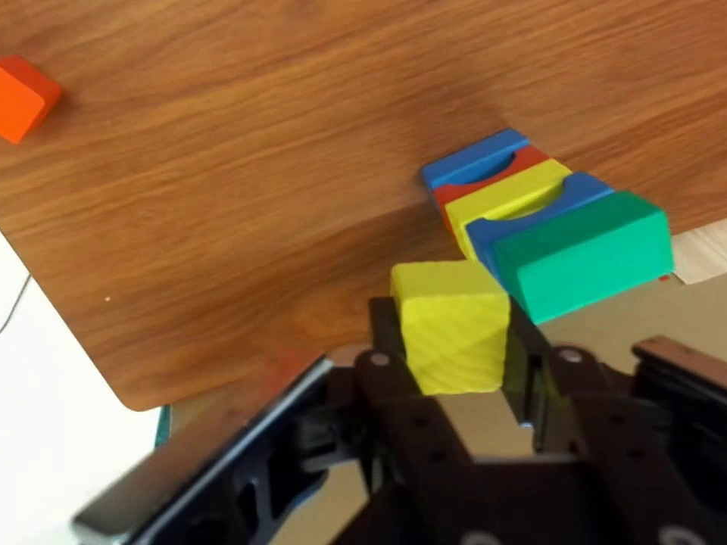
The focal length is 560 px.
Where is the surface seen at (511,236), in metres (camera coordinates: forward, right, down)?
(0.240, 0.064, -0.015)

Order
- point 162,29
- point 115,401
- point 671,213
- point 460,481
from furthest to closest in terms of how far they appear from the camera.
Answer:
1. point 115,401
2. point 671,213
3. point 162,29
4. point 460,481

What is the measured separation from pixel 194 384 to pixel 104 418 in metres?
1.068

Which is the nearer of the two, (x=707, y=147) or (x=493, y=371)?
(x=493, y=371)

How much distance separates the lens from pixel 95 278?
349mm

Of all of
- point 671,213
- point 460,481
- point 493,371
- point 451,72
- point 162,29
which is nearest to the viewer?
point 460,481

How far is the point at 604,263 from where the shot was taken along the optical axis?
8.61 inches

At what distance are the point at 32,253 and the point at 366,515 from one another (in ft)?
1.068

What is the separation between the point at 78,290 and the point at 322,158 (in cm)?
17.7

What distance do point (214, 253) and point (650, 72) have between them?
288 mm

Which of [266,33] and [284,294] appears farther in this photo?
[284,294]

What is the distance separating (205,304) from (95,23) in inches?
6.91

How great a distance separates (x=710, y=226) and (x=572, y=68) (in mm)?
168

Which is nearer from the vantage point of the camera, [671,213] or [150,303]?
[150,303]

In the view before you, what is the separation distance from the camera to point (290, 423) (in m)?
0.108

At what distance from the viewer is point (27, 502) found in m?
1.416

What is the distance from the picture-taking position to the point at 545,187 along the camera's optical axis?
0.268 meters

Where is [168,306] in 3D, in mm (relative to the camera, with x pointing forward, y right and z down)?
(366, -129, 22)

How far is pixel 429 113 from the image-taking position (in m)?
0.330

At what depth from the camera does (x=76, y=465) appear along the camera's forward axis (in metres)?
1.374

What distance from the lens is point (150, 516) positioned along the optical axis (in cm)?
8.0

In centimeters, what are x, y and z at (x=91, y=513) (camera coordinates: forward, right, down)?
(8.1, -4.0, 3.6)

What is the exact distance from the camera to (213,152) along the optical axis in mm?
322
